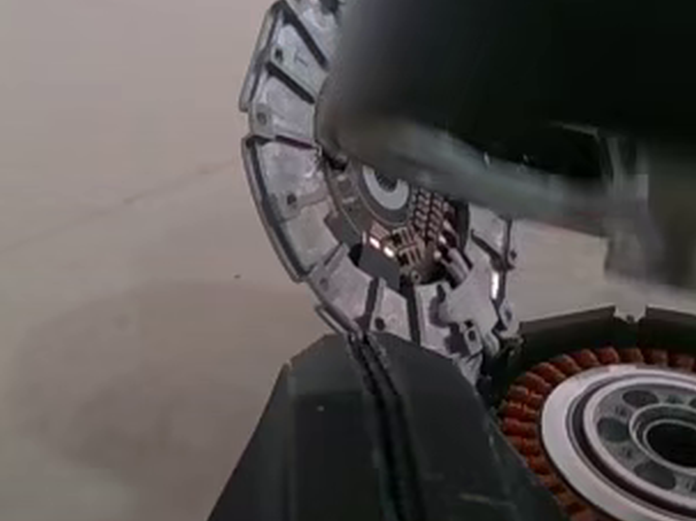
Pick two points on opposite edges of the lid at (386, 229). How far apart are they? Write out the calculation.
Actual span ≈ 8.4 cm
Opposite edges: (257, 40), (482, 368)
Span in the image = √((482 - 257)² + (368 - 40)²) = 398 px
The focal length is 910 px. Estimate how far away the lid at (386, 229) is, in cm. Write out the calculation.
Distance from the camera = focal length × actual span / span in the image = 910 × 8.4 / 398 = 19.2 cm
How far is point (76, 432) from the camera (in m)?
0.22
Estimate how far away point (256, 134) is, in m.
0.17
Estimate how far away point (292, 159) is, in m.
0.17
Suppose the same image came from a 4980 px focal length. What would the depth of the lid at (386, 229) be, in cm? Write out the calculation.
Distance from the camera = focal length × actual span / span in the image = 4980 × 8.4 / 398 = 105.1 cm
